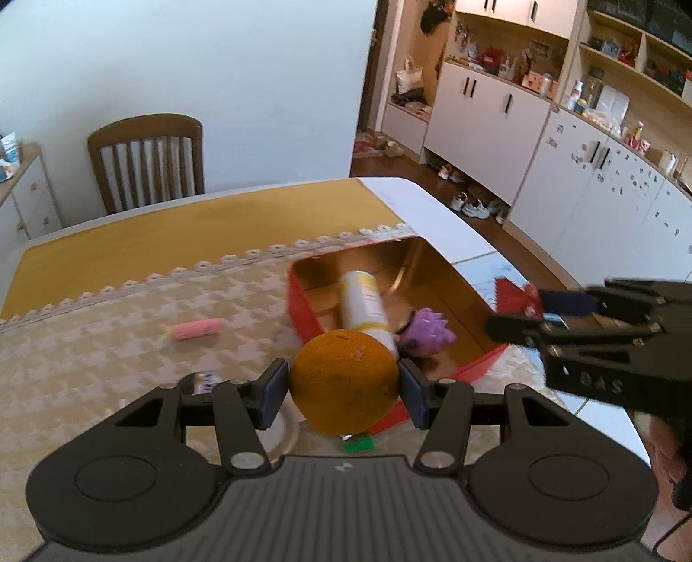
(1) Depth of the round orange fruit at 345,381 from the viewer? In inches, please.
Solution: about 5.1 in
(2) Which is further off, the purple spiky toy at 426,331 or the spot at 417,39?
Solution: the spot at 417,39
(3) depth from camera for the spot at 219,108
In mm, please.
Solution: about 974 mm
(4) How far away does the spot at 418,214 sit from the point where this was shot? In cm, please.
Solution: about 57.5 cm
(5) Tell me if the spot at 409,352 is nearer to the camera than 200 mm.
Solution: no
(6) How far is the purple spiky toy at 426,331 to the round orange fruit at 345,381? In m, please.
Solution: about 0.203 m
